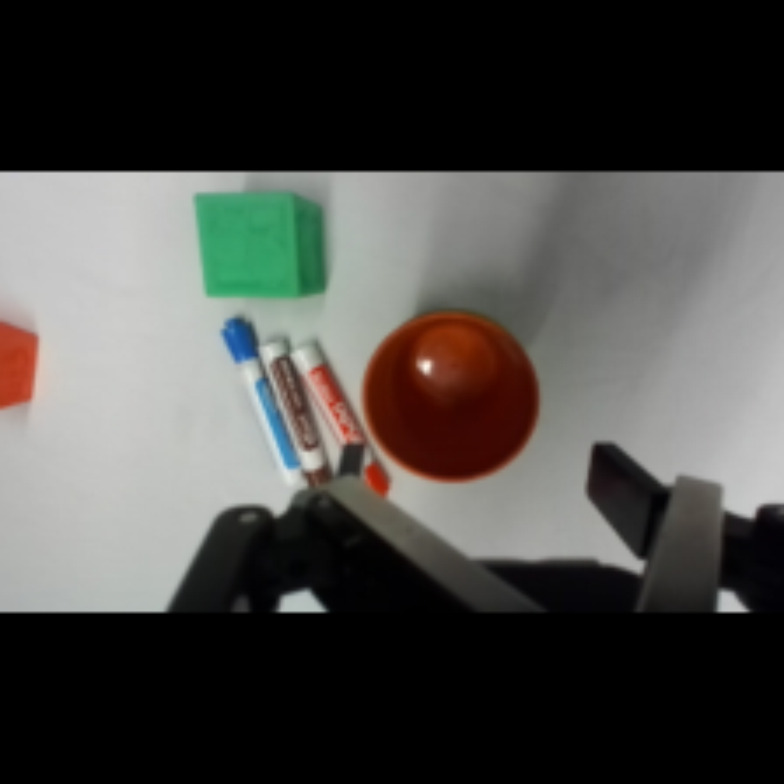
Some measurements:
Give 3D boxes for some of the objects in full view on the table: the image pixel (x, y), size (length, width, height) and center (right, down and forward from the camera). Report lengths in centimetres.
1. green block: [250, 243], [5.9, 5.3, 5.3], [-7.3, -8.6, 25.7] cm
2. orange bowl: [453, 397], [8.5, 7.5, 8.9], [3.4, -0.4, 24.5] cm

